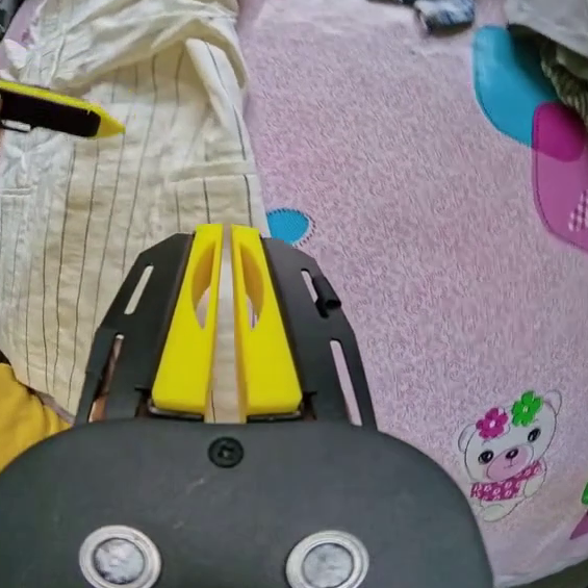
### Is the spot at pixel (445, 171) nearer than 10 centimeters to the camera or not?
no

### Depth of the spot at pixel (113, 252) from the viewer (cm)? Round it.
21

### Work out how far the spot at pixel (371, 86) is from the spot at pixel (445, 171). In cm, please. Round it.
8

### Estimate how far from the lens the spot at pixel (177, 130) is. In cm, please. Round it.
19

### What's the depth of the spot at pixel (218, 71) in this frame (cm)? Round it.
16

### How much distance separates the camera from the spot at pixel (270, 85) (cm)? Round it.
18

